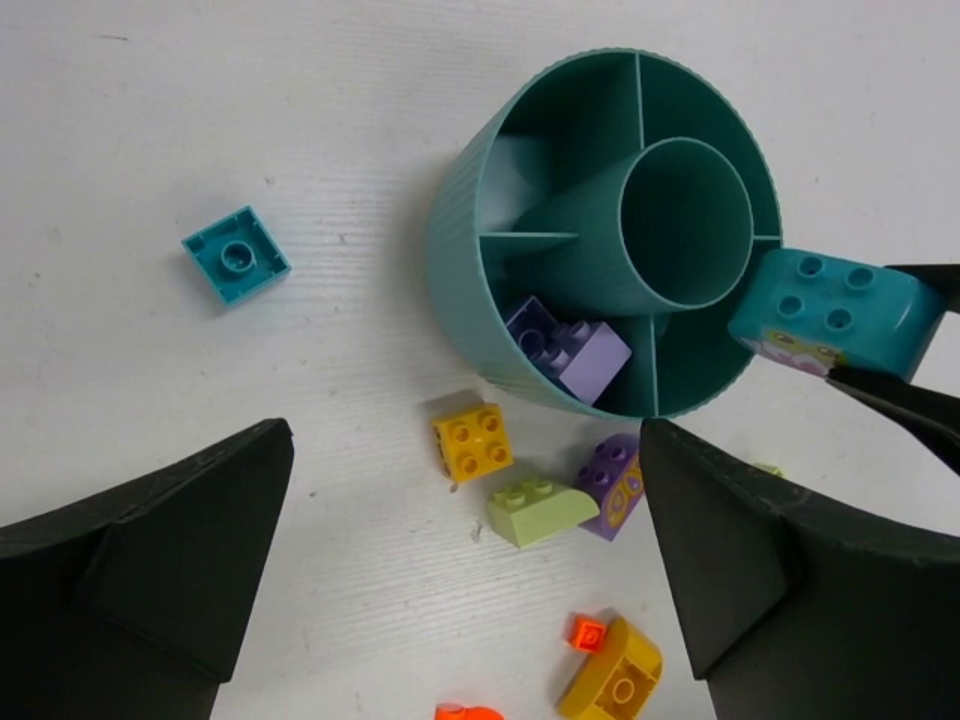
the on-screen vertical direction for getting the purple four-stud lego seen at [581, 356] to the purple brick seen at [611, 479] is down
The purple brick seen at [611, 479] is offset from the yellow square brick seen at [471, 438], in the camera's directions, by 7.3cm to the right, 2.4cm down and 2.0cm forward.
